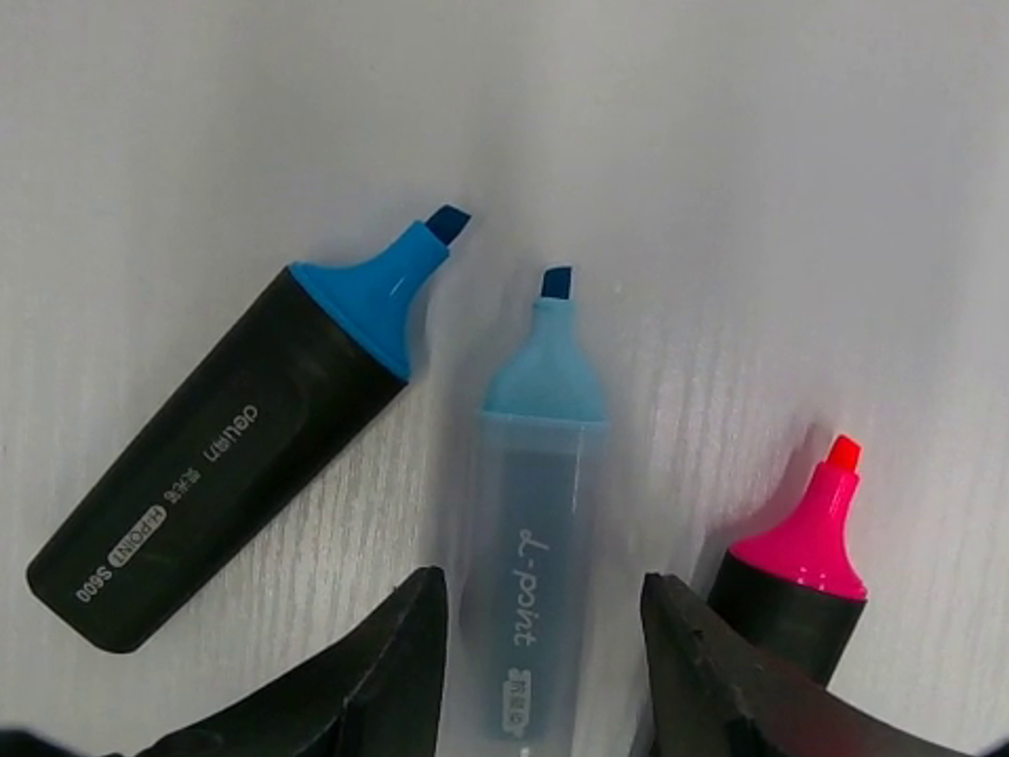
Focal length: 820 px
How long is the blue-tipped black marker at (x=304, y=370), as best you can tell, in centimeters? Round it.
10 cm
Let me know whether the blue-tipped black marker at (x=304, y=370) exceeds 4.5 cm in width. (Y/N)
N
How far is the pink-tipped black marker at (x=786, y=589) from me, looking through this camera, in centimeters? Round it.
14 cm
